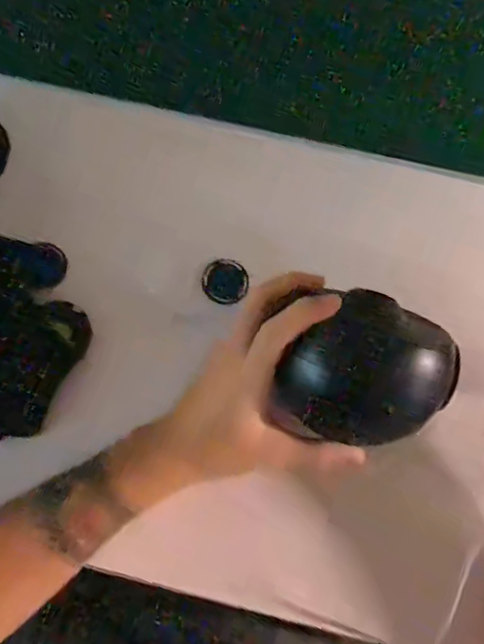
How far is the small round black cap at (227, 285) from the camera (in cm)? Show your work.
Opposite edges: (200, 282), (249, 282)
True size: about 4.0 cm
Size in the image = 249 - 200 = 49 px
Focal length: about 490 px
Depth = focal length * true size / size in the image = 490 * 4.0 / 49 = 40.0 cm
